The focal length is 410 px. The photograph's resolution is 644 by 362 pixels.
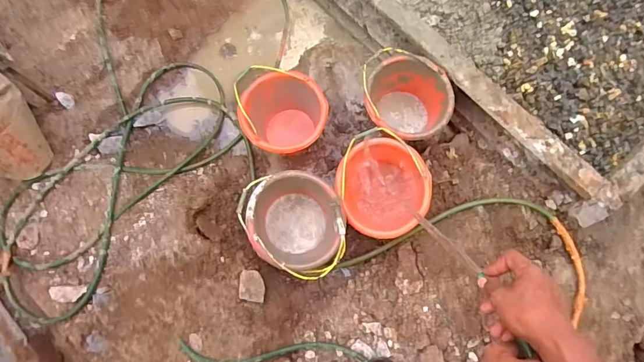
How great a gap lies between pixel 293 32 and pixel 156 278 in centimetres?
114.2

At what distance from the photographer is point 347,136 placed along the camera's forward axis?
1.591 m

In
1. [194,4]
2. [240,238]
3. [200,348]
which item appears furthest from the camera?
[194,4]

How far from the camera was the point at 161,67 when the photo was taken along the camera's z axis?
1670 millimetres

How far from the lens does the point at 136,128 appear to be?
1.611 m

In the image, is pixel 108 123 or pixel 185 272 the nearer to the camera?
pixel 185 272

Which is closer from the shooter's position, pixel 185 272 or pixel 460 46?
pixel 185 272

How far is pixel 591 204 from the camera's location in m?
1.255

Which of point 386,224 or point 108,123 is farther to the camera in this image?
point 108,123

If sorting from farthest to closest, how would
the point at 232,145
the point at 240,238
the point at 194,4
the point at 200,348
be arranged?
the point at 194,4
the point at 232,145
the point at 240,238
the point at 200,348

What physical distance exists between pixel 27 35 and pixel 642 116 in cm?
241.0

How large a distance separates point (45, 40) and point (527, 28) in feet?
6.314

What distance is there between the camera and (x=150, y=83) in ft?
5.482

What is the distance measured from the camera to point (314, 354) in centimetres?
136.1

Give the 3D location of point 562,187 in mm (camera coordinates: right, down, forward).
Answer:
(792, 22, 1364)

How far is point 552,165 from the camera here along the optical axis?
127.6 cm

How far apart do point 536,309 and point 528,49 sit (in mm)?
1226

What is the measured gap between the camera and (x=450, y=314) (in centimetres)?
132.5

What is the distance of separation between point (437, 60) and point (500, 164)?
427mm

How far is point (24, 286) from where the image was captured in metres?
1.480

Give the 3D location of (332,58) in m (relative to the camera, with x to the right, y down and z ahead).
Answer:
(0.042, -0.510, 1.722)

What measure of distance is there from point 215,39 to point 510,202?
4.452 ft

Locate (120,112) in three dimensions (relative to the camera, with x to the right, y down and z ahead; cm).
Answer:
(-79.2, -27.2, 162.9)
